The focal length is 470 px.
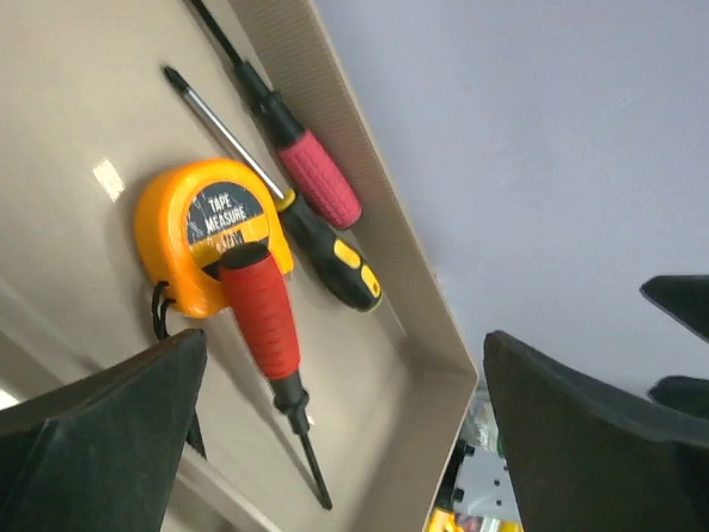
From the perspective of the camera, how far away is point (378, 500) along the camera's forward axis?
282 millimetres

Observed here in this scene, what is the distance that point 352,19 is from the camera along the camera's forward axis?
1.832 ft

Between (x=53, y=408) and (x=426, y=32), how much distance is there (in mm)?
552

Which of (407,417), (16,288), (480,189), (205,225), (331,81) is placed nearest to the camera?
(16,288)

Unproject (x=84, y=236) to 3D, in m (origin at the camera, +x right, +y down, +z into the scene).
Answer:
(-0.093, -0.010, 0.160)

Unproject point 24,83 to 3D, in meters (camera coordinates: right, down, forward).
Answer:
(-0.106, -0.059, 0.149)

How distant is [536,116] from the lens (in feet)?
1.766

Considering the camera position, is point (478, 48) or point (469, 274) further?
point (469, 274)

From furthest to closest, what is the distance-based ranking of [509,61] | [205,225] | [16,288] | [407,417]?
[509,61]
[407,417]
[205,225]
[16,288]

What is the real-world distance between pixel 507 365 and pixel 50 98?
0.167 m

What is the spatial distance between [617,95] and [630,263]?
0.734ft

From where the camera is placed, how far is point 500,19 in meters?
0.491

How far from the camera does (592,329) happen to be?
0.695 m

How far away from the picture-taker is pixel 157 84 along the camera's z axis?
18.4 centimetres

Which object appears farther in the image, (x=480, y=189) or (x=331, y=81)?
(x=480, y=189)

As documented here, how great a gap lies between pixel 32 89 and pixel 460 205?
57.2cm

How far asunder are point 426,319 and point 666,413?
22.5 cm

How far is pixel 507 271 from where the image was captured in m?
0.699

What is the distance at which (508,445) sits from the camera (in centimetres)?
12.3

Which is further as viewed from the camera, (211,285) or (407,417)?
(407,417)

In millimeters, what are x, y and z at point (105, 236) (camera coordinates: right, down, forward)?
(-89, -11, 165)

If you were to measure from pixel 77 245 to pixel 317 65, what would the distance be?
0.129 metres

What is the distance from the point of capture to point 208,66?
202 millimetres
